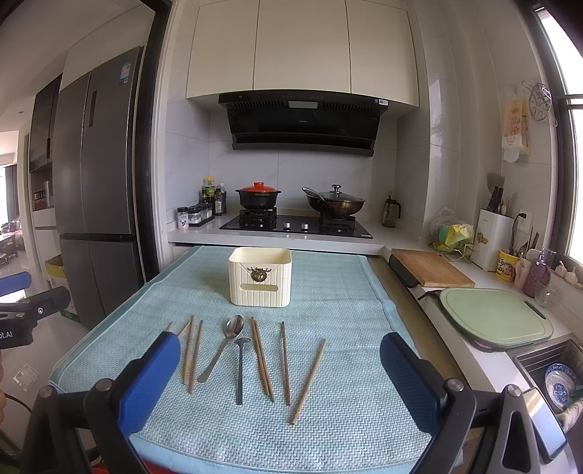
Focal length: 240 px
Measured from the camera, the spot at pixel (162, 308) is 0.56 m away.
Between the spot at pixel (214, 400) and the spot at pixel (81, 204), the more distant from the lens is the spot at pixel (81, 204).
Relative to the camera, the spot at pixel (319, 465) sits at a depth of 0.21 m.
Measured from the camera, the spot at pixel (114, 354) is 0.37 m away.
From the viewpoint of this photo, the spot at pixel (304, 237) is 1.07 m away.
The picture puts the spot at pixel (226, 267) at a depth of 0.86 m.
Straight-line distance, the spot at pixel (162, 308) to the spot at pixel (304, 237): 0.68 m.
